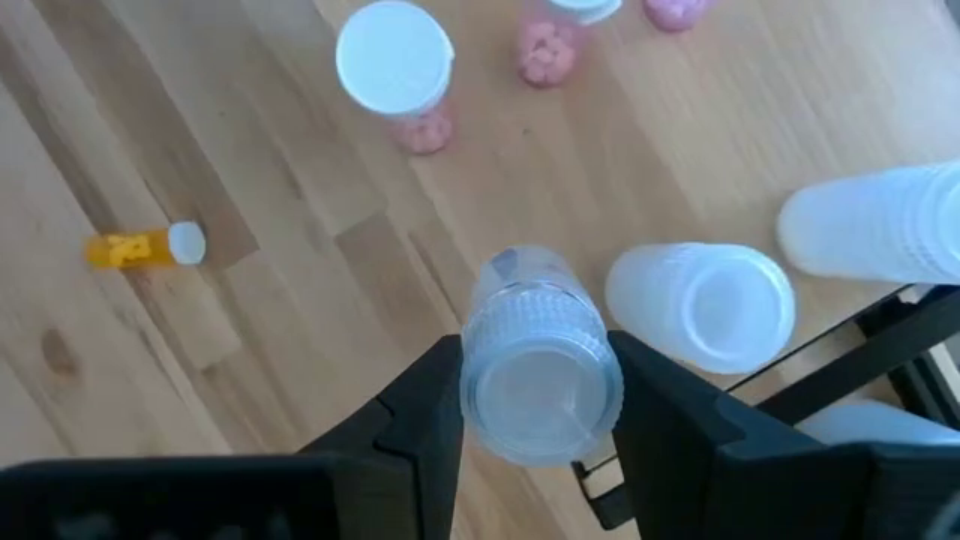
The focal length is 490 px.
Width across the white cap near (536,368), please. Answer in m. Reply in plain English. In reality, the white cap near (536,368) is 0.029 m wide.
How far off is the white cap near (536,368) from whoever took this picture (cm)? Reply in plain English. In camera coordinates, the white cap near (536,368) has a depth of 8.5 cm.
